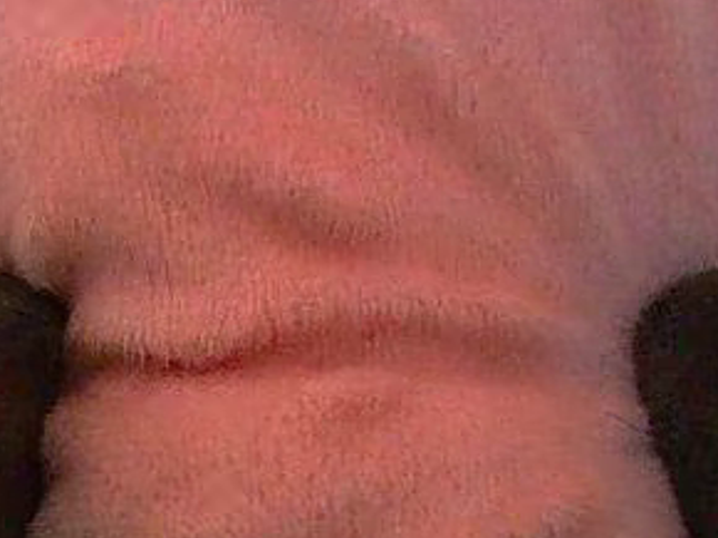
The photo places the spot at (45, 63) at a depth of 9 cm.
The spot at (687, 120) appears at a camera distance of 10 cm.
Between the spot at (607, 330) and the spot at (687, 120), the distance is 2 cm.
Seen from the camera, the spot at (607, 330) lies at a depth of 10 cm.
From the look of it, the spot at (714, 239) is 10 cm from the camera.
